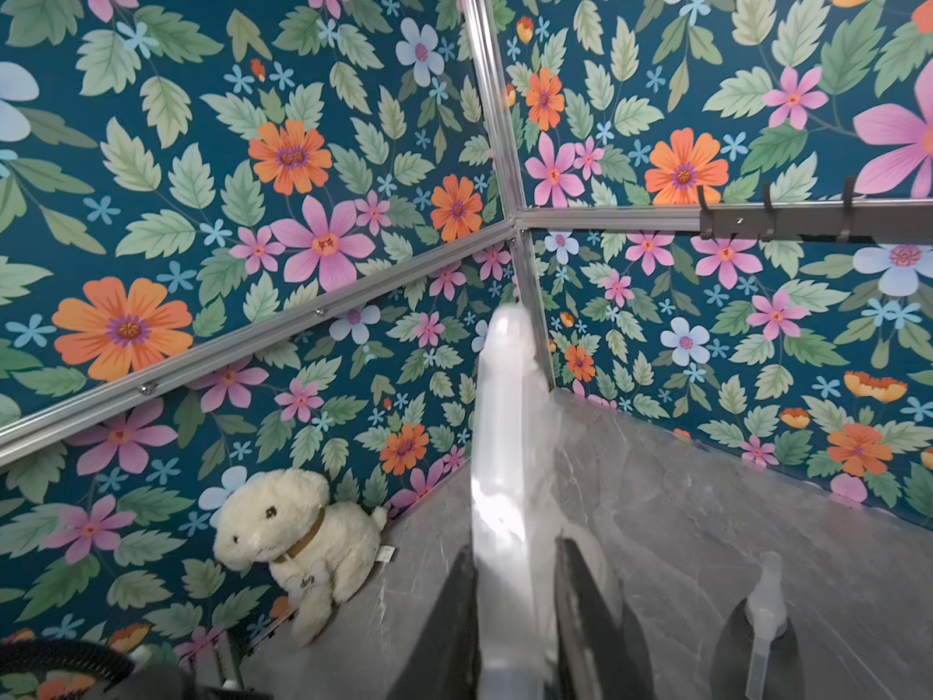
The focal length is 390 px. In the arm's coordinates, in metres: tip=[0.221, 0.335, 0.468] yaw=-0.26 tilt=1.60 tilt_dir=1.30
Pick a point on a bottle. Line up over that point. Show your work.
Bottle: at (758, 667)
Going straight down, the gripper lands at: (508, 565)
Gap right in the picture: about 0.135 m
Gap up in the picture: about 0.116 m, after correcting for the viewing angle (in raw pixels, the point is below the landing spot)
Picture right, in the arm's axes = (cos(yaw), sin(yaw)) = (cos(-0.26), sin(-0.26)) = (0.966, -0.257)
Picture up, in the arm's axes = (-sin(yaw), cos(yaw)) = (0.257, 0.966)
Move = gap right * picture right + gap up * picture up = 0.135 * (0.966, -0.257) + 0.116 * (0.257, 0.966) = (0.160, 0.077) m
Goal = tip + move = (0.221, 0.335) + (0.160, 0.077) = (0.381, 0.412) m
Length of the move = sqrt(0.160^2 + 0.077^2) = 0.178 m
Lined up before the move (within 0.02 m)? 0.178 >= 0.02, so no
